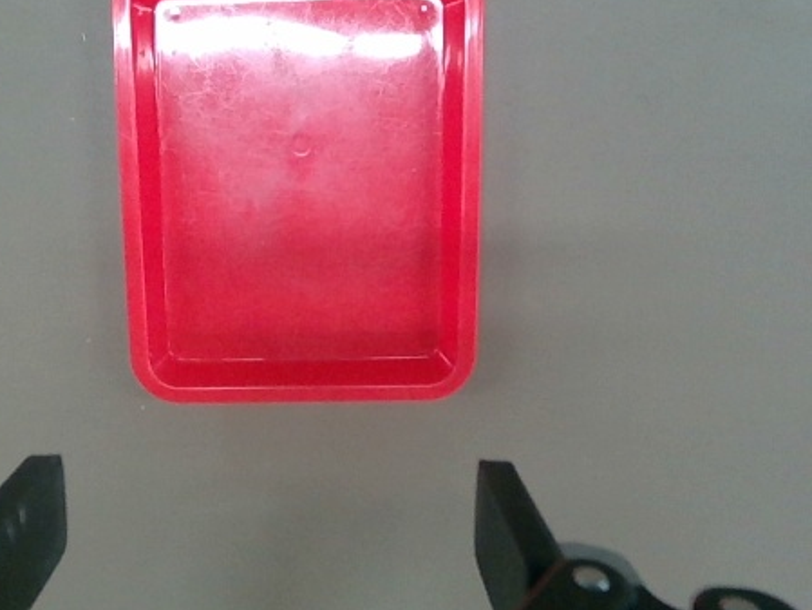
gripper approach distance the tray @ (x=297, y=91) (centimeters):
39.0
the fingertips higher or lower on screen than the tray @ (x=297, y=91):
lower
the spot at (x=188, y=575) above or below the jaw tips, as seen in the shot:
below
